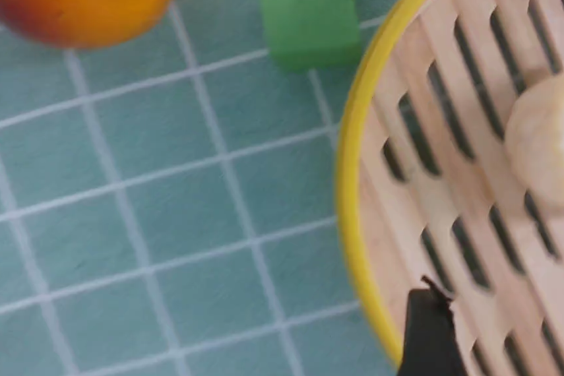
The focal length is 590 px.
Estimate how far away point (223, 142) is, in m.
0.247
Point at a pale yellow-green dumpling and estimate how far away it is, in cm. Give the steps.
Position in the image: (542, 152)
Edge pixels: (542, 81), (551, 203)
Size in pixels = √((551 - 542)² + (203 - 81)²) = 122 px
Real size ≈ 4.4 cm
Depth = focal length · real size / size in pixels = 590 · 4.4 / 122 = 21.3 cm
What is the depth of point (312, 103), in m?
0.246
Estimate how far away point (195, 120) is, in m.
0.247
